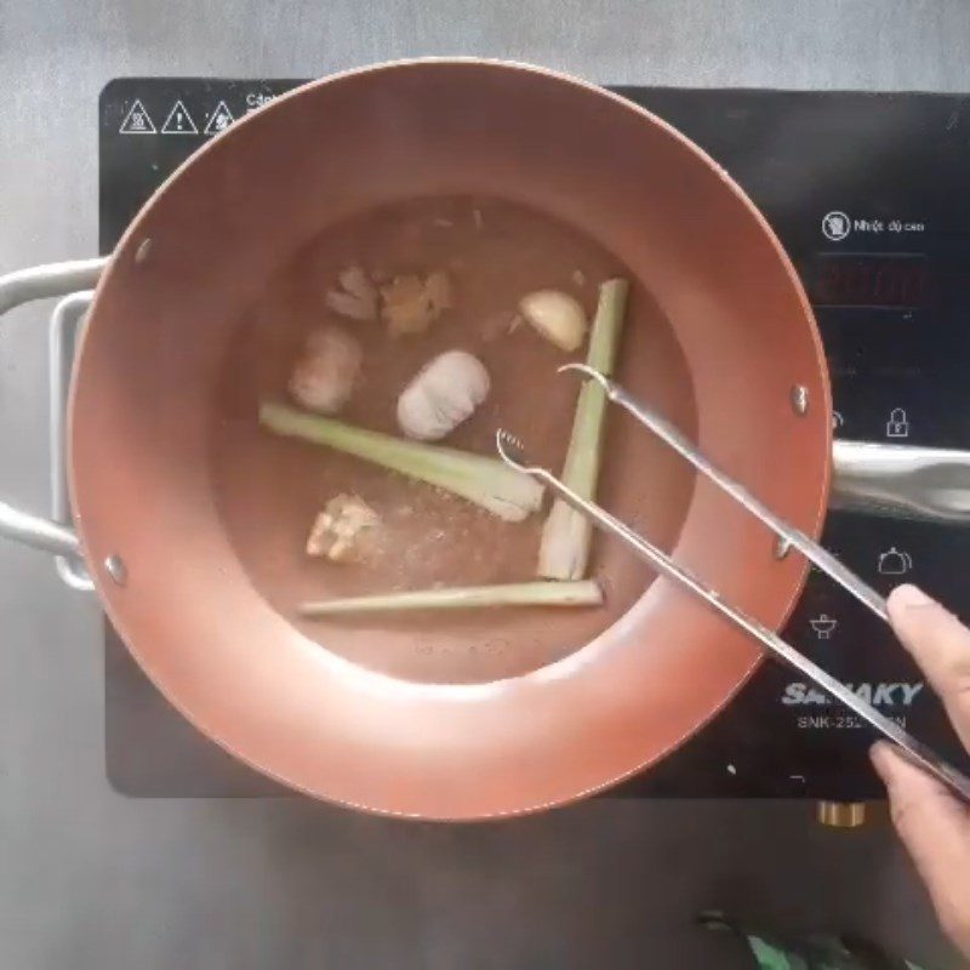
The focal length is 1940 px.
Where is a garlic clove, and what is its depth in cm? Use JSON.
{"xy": [443, 395], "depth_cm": 75.9}
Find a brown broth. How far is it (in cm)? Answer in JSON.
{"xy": [420, 511], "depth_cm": 77.5}
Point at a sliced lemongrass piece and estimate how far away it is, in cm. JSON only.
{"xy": [462, 599], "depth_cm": 76.6}
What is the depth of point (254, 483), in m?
0.775
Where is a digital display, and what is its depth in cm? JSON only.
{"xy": [868, 281], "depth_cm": 74.4}
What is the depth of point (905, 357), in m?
0.746
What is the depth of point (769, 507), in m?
0.717
